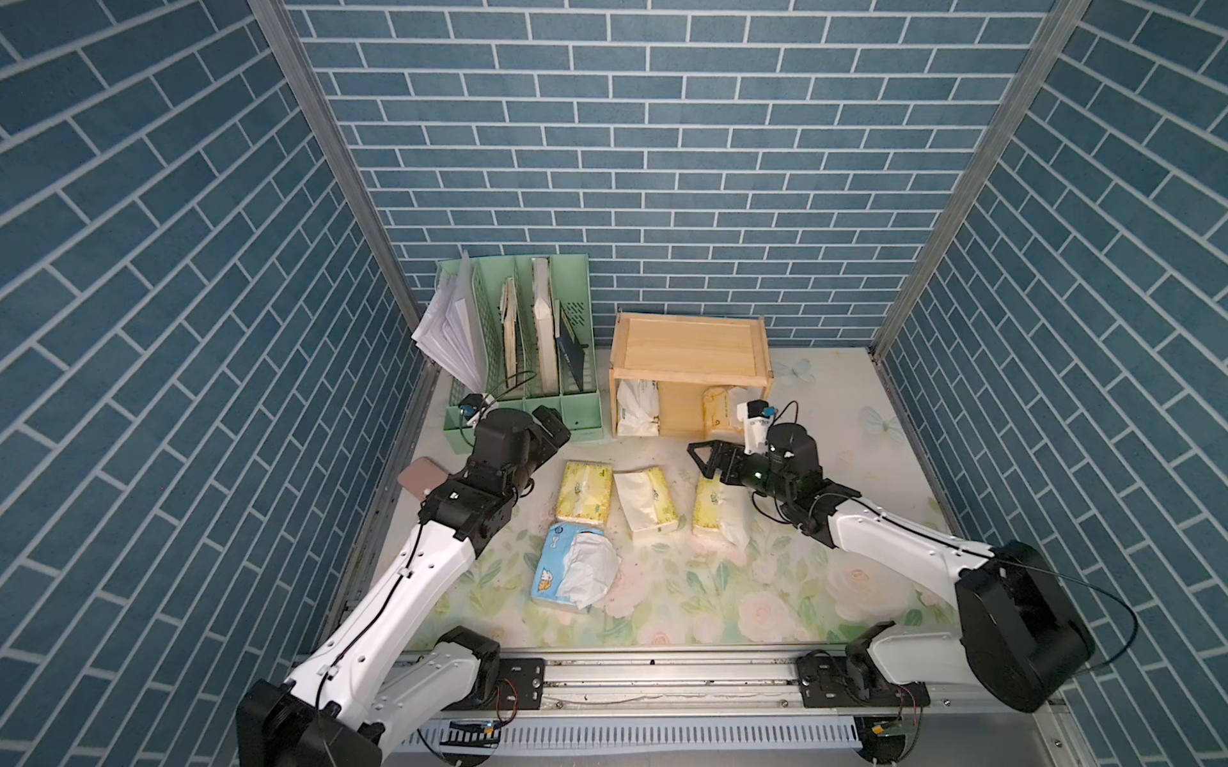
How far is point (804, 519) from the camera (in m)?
0.64
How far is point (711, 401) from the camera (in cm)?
105.0
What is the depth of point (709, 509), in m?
0.91
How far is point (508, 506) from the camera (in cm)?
56.9
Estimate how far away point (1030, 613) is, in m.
0.47
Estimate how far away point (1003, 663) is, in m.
0.43
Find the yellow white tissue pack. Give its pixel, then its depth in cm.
(647, 503), 91.0 cm
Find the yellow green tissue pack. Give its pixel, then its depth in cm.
(583, 495), 91.9 cm
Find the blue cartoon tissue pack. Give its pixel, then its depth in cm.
(576, 566), 81.1 cm
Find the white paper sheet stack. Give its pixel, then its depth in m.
(453, 329), 0.903 m
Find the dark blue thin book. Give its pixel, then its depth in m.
(572, 353), 1.044 m
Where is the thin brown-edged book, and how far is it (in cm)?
(510, 298), 103.1 cm
